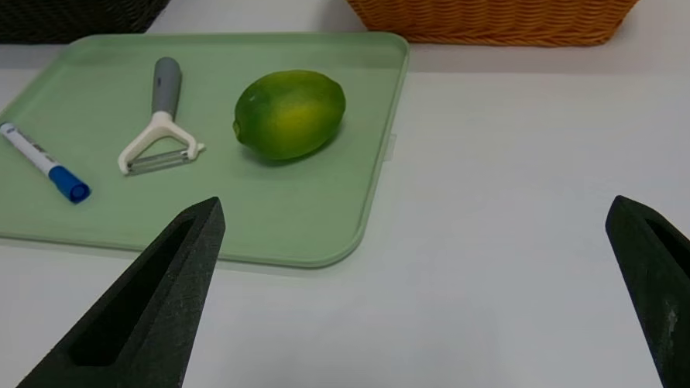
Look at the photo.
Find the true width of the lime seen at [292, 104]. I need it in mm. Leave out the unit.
81
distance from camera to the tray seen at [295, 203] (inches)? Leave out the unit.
14.6
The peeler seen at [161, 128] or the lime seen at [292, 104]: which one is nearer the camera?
lime
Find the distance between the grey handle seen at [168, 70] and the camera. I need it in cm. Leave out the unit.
46.5
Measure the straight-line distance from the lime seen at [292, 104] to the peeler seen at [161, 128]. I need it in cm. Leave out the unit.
14.4
